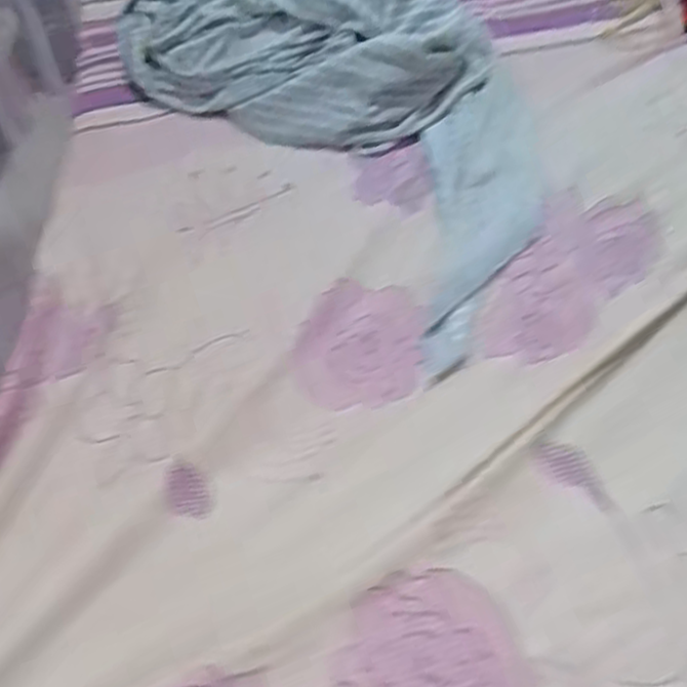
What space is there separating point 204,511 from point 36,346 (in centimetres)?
26.1

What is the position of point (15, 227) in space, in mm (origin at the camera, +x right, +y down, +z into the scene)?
(-688, -245, 1688)

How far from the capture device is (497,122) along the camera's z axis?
909 millimetres

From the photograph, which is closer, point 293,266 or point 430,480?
point 430,480

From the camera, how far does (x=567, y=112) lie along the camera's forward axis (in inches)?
36.83

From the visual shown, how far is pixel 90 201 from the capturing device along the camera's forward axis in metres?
0.88

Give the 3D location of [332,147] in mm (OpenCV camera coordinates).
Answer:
(-12, -227, 924)

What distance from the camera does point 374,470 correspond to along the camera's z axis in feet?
2.27

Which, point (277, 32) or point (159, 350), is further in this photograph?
point (277, 32)

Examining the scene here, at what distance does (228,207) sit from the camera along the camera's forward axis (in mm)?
884

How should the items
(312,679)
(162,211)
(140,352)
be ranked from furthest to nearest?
(162,211) > (140,352) > (312,679)

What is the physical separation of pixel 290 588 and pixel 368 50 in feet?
1.97

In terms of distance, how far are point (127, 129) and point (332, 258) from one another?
1.104 ft

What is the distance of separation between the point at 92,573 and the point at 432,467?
0.29 meters

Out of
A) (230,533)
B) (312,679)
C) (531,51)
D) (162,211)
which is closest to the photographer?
(312,679)

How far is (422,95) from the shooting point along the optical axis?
928 millimetres

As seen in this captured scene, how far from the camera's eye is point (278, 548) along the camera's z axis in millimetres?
645

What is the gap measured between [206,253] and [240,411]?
204 mm

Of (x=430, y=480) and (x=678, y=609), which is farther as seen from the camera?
(x=430, y=480)

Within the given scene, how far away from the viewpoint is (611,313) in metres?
0.77

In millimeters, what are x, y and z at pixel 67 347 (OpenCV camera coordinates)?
(-267, 3, 779)

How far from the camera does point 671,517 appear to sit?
65.4 cm

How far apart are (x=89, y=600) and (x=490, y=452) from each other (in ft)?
1.12
